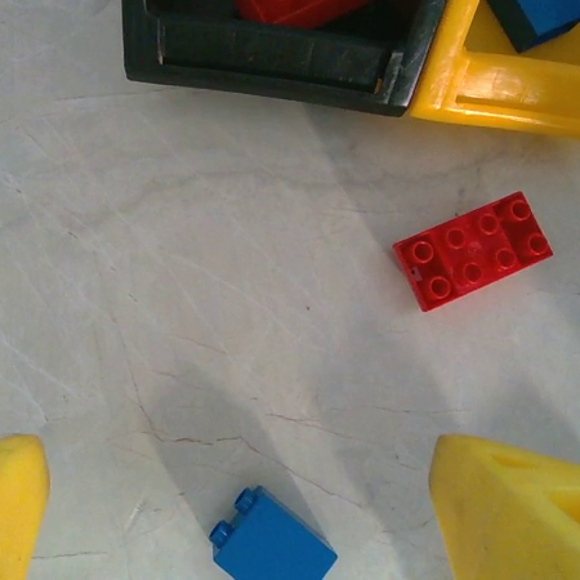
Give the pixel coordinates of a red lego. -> (474, 251)
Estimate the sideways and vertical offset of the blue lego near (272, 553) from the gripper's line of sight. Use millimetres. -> Roughly 14 millimeters to the right and 112 millimeters down.
